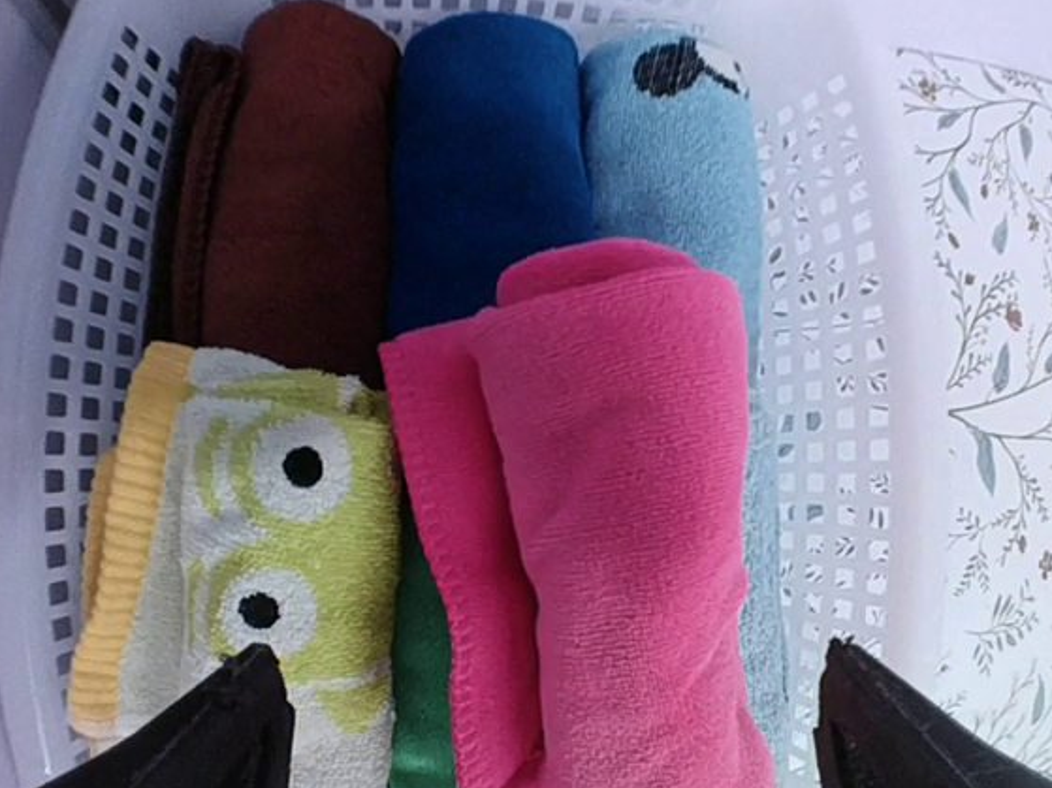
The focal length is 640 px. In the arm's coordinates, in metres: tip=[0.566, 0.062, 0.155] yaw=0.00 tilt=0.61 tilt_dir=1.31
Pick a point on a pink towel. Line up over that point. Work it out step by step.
Pink towel: pixel (571, 420)
Going straight down, the gripper lands at: (524, 627)
Gap right in the picture ≈ 0.008 m
Gap up in the picture ≈ 0.045 m
Picture right, in the arm's axes = (cos(yaw), sin(yaw)) = (cos(0.00), sin(0.00)) = (1.000, 0.000)
Picture up, in the arm's axes = (-sin(yaw), cos(yaw)) = (0.000, 1.000)
Move = gap right × picture right + gap up × picture up = 0.008 × (1.000, 0.000) + 0.045 × (0.000, 1.000) = (0.008, 0.045) m
Goal = tip + move = (0.566, 0.062) + (0.008, 0.045) = (0.574, 0.107) m
Length of the move = √(0.008² + 0.045²) = 0.046 m
Already lined up (within 0.02 m)? 0.046 ≥ 0.02, so no
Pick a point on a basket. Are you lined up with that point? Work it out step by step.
Basket: pixel (851, 409)
Going straight down, the gripper lands at: (524, 627)
Gap right in the picture ≈ 0.109 m
Gap up in the picture ≈ 0.050 m
Picture right, in the arm's axes = (cos(yaw), sin(yaw)) = (cos(0.00), sin(0.00)) = (1.000, 0.000)
Picture up, in the arm's axes = (-sin(yaw), cos(yaw)) = (0.000, 1.000)
Move = gap right × picture right + gap up × picture up = 0.109 × (1.000, 0.000) + 0.050 × (0.000, 1.000) = (0.109, 0.050) m
Goal = tip + move = (0.566, 0.062) + (0.109, 0.050) = (0.675, 0.112) m
Length of the move = √(0.109² + 0.050²) = 0.120 m
Lined up (within 0.02 m)? 0.120 ≥ 0.02, so no
